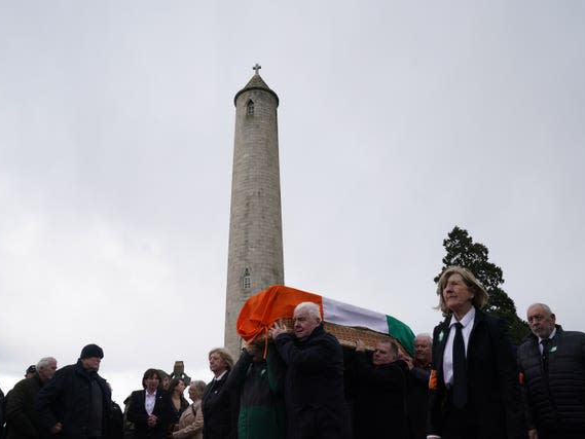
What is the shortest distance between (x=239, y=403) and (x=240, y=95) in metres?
19.6

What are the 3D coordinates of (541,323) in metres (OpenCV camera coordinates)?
(2.21, 0.92, 4.87)

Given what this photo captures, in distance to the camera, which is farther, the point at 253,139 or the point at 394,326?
the point at 253,139

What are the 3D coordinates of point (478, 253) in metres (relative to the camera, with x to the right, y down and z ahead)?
(8.12, 1.48, 23.90)

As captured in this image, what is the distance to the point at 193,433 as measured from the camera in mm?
6662

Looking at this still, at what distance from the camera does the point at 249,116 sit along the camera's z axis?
22.9 m

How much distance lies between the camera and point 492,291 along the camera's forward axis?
22855 millimetres

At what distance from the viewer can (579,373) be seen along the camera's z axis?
4.52 m

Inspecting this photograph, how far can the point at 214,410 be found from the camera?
18.9 ft

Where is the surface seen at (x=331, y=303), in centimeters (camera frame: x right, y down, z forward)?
(44, 96, 622)

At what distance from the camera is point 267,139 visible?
22.5 m

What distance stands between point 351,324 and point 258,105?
1792 centimetres

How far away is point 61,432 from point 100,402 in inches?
21.4

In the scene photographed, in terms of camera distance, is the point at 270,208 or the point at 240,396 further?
the point at 270,208

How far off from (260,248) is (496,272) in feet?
34.0

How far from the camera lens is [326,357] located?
445cm

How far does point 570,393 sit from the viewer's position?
4.49 meters

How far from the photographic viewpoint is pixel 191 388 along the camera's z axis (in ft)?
25.2

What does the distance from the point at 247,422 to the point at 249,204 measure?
54.2ft

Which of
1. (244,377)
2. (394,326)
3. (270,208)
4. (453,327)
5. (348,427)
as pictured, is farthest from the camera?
(270,208)

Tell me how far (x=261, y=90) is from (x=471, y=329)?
68.6ft

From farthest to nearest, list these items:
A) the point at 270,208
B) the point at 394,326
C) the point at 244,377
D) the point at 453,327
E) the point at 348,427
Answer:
the point at 270,208 > the point at 394,326 > the point at 244,377 > the point at 348,427 > the point at 453,327

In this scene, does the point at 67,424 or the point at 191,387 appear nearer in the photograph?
the point at 67,424
